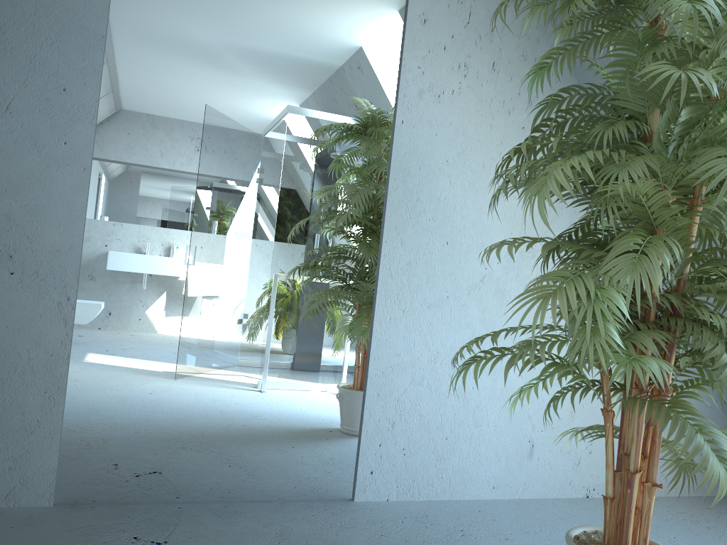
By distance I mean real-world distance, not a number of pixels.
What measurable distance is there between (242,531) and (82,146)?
142 cm

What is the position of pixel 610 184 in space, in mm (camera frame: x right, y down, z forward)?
(557, -197, 1417)

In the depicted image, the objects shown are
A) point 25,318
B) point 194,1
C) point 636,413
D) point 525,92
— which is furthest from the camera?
point 525,92

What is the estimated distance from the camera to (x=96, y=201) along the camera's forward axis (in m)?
2.19

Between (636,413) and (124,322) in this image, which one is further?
(124,322)

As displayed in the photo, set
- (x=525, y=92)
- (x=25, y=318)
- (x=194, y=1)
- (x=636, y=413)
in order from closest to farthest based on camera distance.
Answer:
(x=636, y=413) < (x=25, y=318) < (x=194, y=1) < (x=525, y=92)

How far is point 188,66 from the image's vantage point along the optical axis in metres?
2.28

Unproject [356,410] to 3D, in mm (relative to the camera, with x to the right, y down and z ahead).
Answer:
(-27, 556, 2534)

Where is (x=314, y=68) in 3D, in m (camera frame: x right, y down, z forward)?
(-0.19, -0.79, 2.44)

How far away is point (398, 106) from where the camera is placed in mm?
2540

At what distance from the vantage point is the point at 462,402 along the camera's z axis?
267 centimetres

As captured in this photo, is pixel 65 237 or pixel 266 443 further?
pixel 266 443

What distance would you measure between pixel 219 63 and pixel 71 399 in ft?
4.31

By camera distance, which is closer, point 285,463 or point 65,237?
point 65,237

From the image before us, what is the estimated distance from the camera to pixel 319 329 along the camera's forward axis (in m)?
2.47

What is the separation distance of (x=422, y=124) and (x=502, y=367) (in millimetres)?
1090

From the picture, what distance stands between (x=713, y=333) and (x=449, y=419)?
4.45 ft

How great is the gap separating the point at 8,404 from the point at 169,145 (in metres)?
1.04

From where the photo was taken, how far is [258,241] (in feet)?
7.82

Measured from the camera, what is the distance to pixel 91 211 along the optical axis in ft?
7.18

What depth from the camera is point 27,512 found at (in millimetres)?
2092

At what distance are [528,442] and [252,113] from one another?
1823mm

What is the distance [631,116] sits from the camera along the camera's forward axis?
1.89 meters
